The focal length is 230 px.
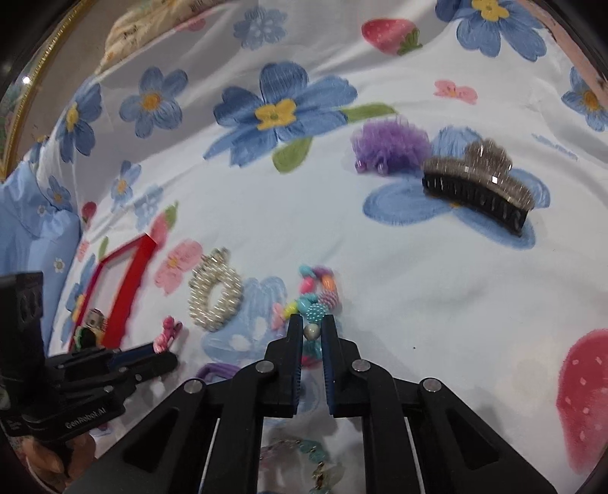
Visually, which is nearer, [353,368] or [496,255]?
[353,368]

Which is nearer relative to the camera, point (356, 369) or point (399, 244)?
point (356, 369)

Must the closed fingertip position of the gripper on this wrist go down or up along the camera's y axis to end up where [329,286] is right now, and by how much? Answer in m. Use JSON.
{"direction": "up", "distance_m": 0.020}

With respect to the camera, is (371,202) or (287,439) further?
(371,202)

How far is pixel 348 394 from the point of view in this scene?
6.6 cm

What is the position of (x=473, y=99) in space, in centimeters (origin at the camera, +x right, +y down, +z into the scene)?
(25.7, -25.2, 23.1)

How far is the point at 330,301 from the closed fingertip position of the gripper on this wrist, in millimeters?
21

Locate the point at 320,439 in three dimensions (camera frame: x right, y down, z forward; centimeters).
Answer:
(0.6, 9.5, 9.7)

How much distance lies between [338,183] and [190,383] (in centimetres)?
20.1

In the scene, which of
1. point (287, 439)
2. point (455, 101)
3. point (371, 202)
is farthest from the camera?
point (455, 101)

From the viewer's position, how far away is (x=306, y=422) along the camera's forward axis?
106mm

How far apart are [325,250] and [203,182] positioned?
25.9cm

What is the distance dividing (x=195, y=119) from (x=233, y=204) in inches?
11.74

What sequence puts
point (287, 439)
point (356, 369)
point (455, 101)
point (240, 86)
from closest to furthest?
point (356, 369), point (287, 439), point (455, 101), point (240, 86)

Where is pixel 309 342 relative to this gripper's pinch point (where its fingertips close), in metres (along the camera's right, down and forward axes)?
(-0.001, 0.008, -0.007)

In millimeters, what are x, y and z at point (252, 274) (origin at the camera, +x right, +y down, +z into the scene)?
(-45, 11, 184)

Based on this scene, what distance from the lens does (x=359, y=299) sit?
0.141 m

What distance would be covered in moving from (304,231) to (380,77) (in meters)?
0.340

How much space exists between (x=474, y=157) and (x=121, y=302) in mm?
403

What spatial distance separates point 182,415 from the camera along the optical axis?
0.049 metres

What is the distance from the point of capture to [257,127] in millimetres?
356

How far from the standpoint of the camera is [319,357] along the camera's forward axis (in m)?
0.124

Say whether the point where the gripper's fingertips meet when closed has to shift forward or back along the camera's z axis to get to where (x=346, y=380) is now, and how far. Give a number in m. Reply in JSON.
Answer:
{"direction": "back", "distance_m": 0.057}

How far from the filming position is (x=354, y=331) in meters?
0.131

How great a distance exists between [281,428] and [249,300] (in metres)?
0.096

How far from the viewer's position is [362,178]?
208 mm

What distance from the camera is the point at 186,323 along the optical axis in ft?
0.606
